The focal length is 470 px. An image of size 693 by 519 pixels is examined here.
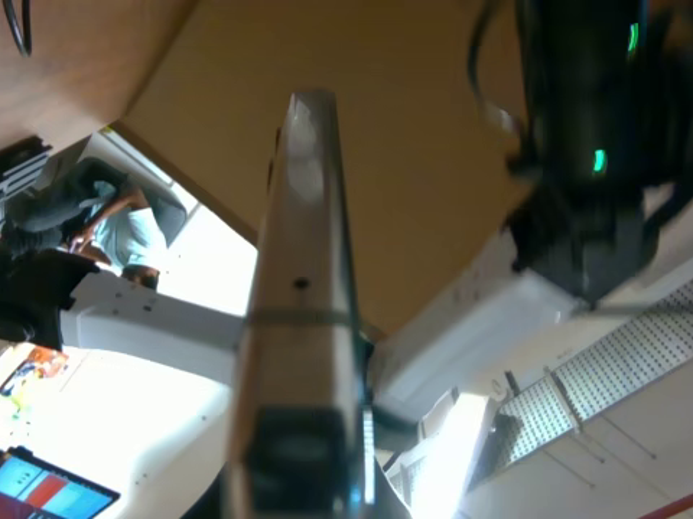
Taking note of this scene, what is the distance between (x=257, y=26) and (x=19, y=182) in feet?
1.487

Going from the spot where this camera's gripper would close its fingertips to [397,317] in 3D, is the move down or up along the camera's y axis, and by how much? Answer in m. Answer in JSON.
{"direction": "down", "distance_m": 0.090}

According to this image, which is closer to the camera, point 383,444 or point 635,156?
point 635,156

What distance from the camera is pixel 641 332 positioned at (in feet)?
6.827

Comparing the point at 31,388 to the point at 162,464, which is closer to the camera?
the point at 31,388

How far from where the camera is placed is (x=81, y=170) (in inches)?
77.48

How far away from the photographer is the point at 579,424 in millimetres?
2059

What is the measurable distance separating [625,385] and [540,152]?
81.74 inches

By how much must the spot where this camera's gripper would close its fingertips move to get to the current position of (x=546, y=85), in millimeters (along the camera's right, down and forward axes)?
(114, -126, 161)

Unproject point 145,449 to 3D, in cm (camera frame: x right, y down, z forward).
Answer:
(-140.9, 132.8, 316.1)

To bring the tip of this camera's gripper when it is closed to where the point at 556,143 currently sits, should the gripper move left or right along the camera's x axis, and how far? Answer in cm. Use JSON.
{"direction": "right", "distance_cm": 12.5}

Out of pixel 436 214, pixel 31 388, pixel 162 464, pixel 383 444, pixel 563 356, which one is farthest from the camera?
pixel 162 464

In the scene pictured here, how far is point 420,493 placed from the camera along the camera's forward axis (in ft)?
8.297

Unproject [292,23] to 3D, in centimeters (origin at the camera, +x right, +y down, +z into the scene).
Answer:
(-8.9, -38.5, 75.7)

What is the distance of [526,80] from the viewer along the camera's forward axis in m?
0.269

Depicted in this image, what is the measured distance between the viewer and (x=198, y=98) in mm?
818

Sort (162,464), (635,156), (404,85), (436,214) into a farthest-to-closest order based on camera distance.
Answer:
(162,464)
(436,214)
(404,85)
(635,156)

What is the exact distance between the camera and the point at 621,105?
249 mm

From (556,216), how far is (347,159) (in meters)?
0.590

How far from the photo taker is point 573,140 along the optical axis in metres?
0.263

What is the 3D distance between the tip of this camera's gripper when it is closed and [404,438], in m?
0.349

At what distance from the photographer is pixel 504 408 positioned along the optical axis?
2.483 metres

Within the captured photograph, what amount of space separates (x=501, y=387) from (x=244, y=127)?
88.35 inches

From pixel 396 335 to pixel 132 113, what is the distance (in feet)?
2.239

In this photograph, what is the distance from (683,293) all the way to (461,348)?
209.8 centimetres

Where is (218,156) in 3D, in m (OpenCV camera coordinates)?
(-0.240, -0.193, 0.861)

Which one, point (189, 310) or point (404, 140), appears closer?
point (189, 310)
